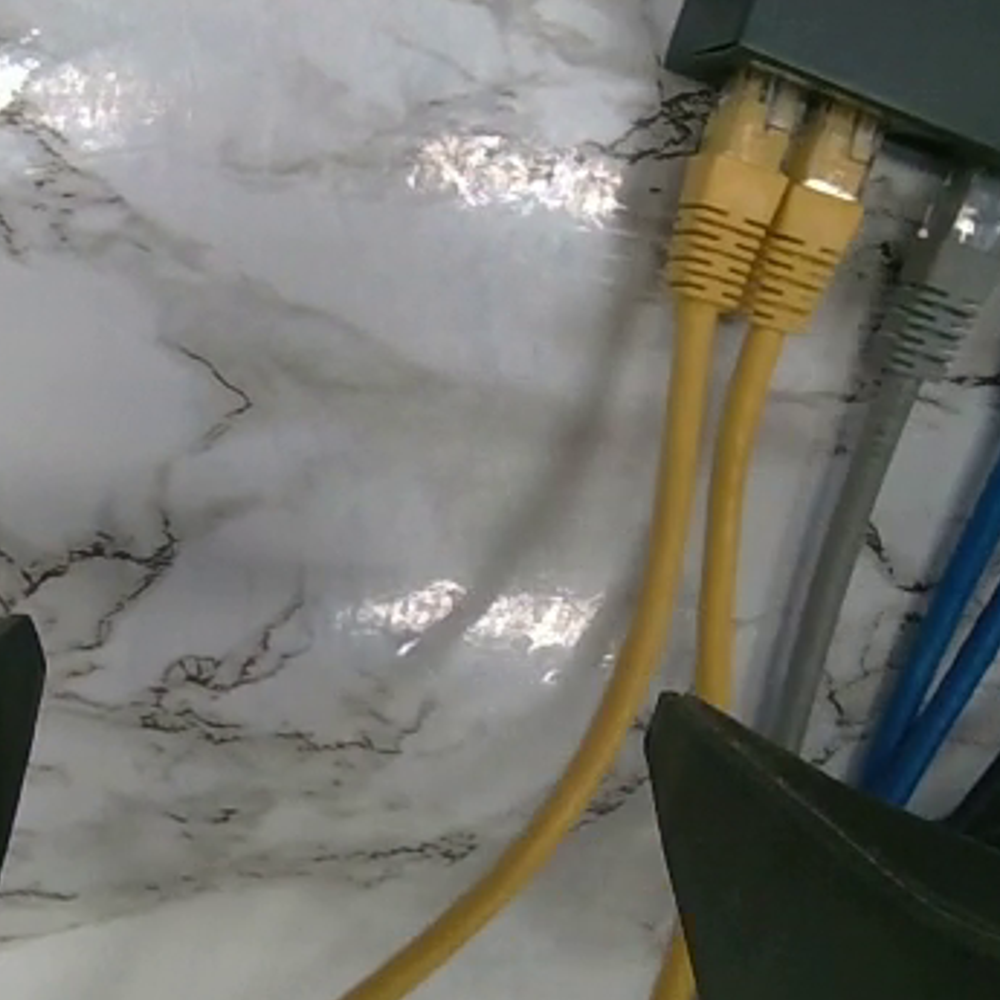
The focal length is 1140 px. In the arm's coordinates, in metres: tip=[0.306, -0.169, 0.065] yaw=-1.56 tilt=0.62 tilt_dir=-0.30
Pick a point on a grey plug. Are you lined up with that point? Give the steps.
Grey plug: at (937, 276)
Going straight down, the gripper lands at: (280, 607)
Error right in the image: about 0.106 m
Error up in the image: about 0.055 m
Image right, in the arm's axes = (cos(yaw), sin(yaw)) = (cos(-1.56), sin(-1.56)) = (0.011, -1.000)
Image up, in the arm's axes = (-sin(yaw), cos(yaw)) = (1.000, 0.011)
Move = error right * image right + error up * image up = 0.106 * (0.011, -1.000) + 0.055 * (1.000, 0.011) = (0.056, -0.105) m
New position = tip + move = (0.306, -0.169) + (0.056, -0.105) = (0.362, -0.274) m
Distance to move = sqrt(0.056^2 + (-0.105)^2) = 0.119 m
Lined up (within 0.02 m)? 0.119 >= 0.02, so no
